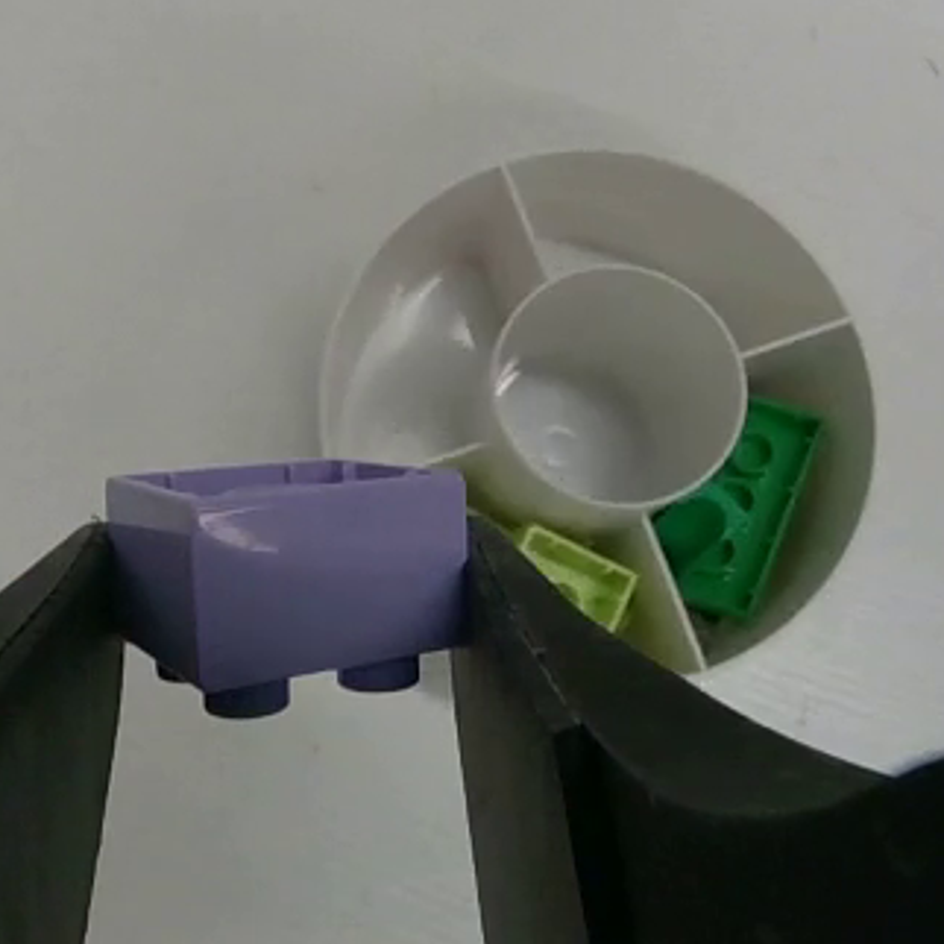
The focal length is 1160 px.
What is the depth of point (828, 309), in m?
0.322
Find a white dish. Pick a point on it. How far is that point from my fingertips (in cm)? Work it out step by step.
Where the fingertips would meet: at (290, 545), depth ≈ 14.9 cm
White dish: at (426, 329), depth ≈ 40.7 cm
Forward = object depth - fingertip depth = 40.7 - 14.9 = 25.8 cm
Right of the fingertips ≈ 3.9 cm
Down from the fingertips ≈ -4.2 cm
Straight-line distance = √(forward² + right² + down²) = √(25.8² + 3.9² + (-4.2)²) = 26.4 cm
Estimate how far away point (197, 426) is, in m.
0.407
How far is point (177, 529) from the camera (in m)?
0.127
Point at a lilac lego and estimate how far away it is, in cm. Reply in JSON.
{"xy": [271, 576], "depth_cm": 12.5}
